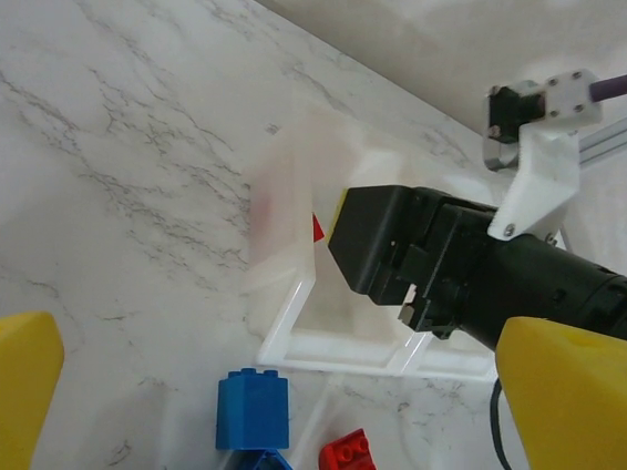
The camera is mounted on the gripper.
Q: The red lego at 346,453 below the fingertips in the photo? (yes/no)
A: Yes.
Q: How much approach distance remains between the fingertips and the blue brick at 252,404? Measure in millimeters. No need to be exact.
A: About 89 mm, forward only.
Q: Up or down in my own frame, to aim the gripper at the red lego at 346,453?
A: You'd move down.
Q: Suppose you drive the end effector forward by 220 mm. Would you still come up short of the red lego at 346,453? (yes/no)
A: no
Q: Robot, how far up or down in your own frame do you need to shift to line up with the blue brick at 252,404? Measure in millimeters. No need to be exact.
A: Nudge it 148 mm down.
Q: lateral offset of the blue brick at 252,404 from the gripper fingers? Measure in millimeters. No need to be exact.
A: It's 15 mm left.
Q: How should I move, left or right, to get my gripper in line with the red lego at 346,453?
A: That's right.
